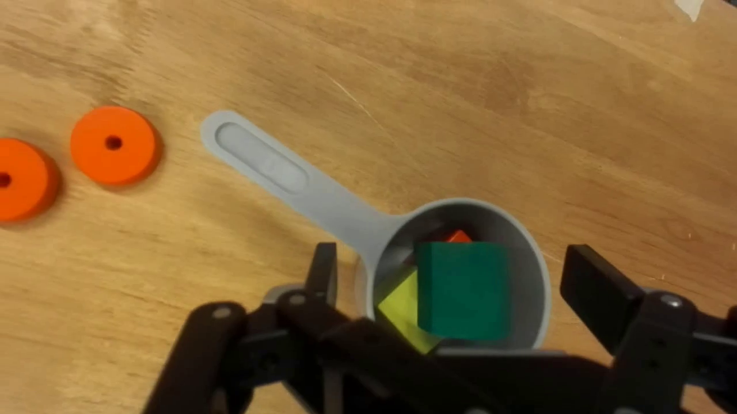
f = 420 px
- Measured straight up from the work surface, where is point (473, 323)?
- 4.7 cm.
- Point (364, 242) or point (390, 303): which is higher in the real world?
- Point (364, 242).
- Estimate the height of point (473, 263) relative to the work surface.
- 4.6 cm.
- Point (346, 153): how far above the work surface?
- 0.0 cm.
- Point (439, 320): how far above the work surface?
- 4.3 cm.
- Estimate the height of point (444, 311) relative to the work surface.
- 4.3 cm.
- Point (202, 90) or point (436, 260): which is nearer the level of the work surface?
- Point (202, 90).
